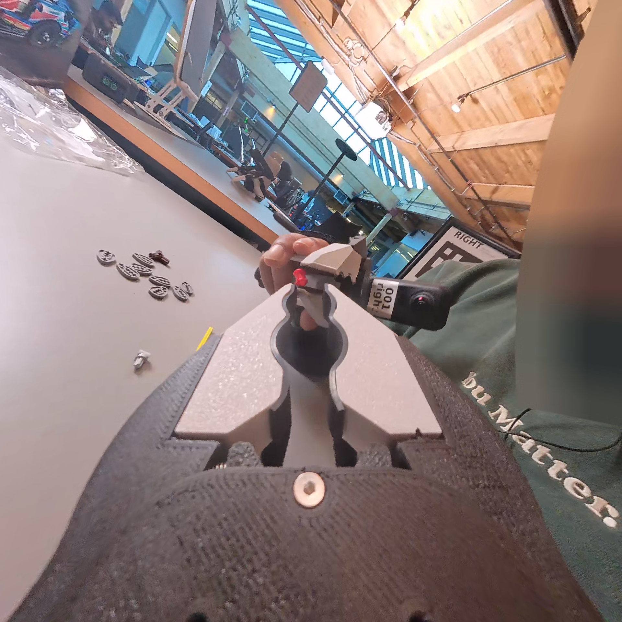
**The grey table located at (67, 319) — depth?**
about 184 millimetres

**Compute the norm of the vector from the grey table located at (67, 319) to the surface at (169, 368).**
about 75 millimetres

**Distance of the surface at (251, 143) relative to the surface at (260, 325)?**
about 5432 millimetres

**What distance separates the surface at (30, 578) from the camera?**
about 95 millimetres

